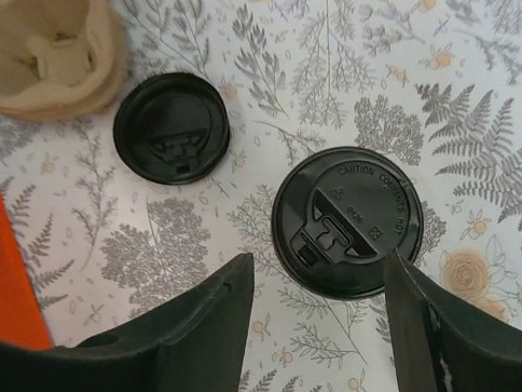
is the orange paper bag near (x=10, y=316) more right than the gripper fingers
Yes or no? No
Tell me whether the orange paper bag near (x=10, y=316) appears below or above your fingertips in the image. Below
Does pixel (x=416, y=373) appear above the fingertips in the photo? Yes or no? No
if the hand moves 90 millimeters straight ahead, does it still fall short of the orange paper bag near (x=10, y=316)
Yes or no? No
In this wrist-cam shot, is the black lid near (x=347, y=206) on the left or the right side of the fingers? Right
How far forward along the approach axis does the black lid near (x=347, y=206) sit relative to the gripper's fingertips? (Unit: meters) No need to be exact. 0.07 meters
